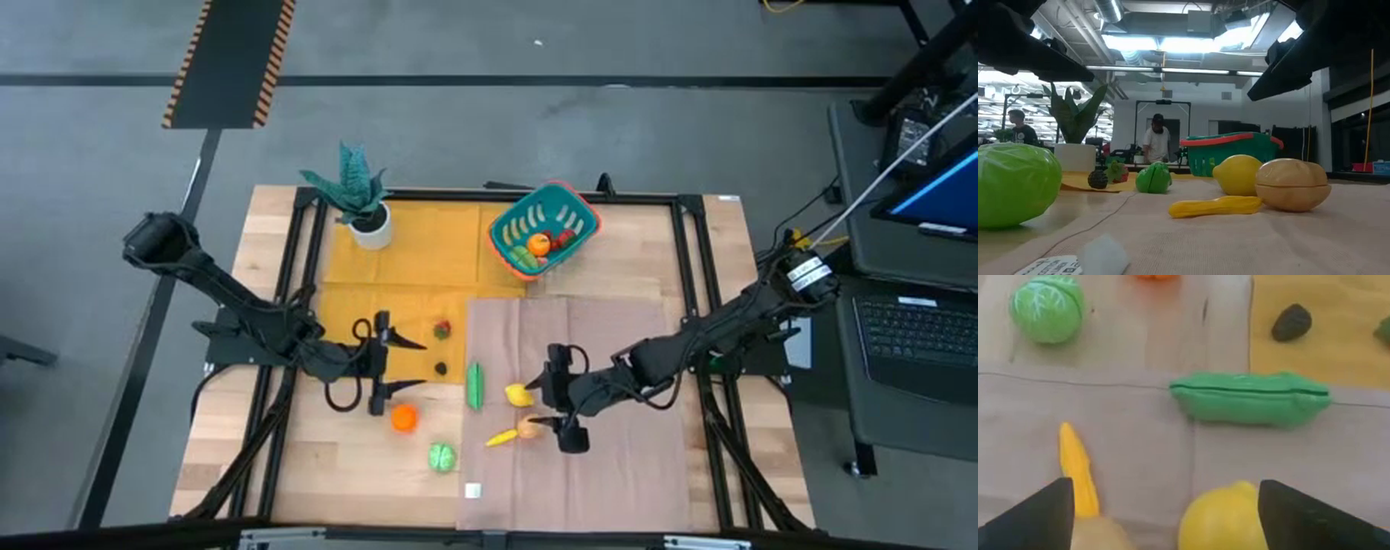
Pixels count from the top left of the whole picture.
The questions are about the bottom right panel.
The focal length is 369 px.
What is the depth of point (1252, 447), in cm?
22.9
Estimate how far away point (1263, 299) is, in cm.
29.1
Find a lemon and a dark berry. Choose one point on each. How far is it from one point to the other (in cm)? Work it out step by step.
Lemon: pixel (1223, 542), depth ≈ 16.5 cm
Dark berry: pixel (1293, 320), depth ≈ 26.2 cm
Gap in the image plane ≈ 15.0 cm
Depth gap = 26.2 - 16.5 = 9.7 cm
Total distance = √(gap in the image plane² + depth gap²) = √(15.0² + 9.7²) = 17.9 cm
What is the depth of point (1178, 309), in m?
0.288
